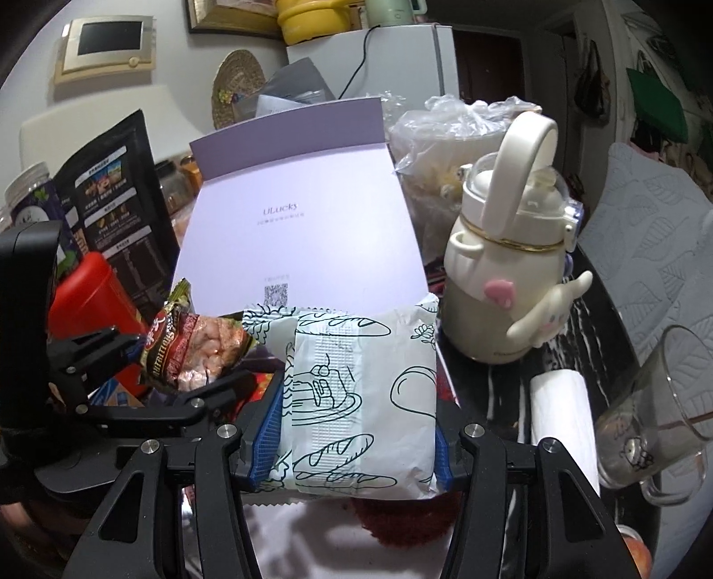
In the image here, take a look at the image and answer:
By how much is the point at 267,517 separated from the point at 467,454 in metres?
0.155

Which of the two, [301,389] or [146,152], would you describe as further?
[146,152]

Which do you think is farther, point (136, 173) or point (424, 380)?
point (136, 173)

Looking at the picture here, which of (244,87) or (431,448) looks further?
(244,87)

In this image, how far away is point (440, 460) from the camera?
72mm

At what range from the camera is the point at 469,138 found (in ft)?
0.680

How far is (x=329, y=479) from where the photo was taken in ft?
0.244

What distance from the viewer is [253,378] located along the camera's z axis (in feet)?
0.482

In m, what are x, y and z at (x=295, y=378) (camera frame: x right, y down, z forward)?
(-0.019, 0.026, 0.091)

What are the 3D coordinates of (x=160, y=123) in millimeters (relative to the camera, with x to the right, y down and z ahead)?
(-359, -341, 338)

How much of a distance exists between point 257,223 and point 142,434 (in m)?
0.196

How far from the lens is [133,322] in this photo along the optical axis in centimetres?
22.0

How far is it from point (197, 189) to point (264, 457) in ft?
1.526

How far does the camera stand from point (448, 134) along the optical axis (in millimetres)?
212

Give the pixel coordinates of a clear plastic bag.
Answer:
[446, 147]

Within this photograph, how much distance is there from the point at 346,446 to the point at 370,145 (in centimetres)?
28.5

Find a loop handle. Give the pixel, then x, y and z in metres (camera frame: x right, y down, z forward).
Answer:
(500, 178), at (0.078, -0.065, 0.117)

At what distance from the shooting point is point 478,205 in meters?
0.145

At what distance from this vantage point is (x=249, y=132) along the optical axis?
24.2 cm

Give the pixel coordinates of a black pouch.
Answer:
(116, 214)

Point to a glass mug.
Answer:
(660, 423)
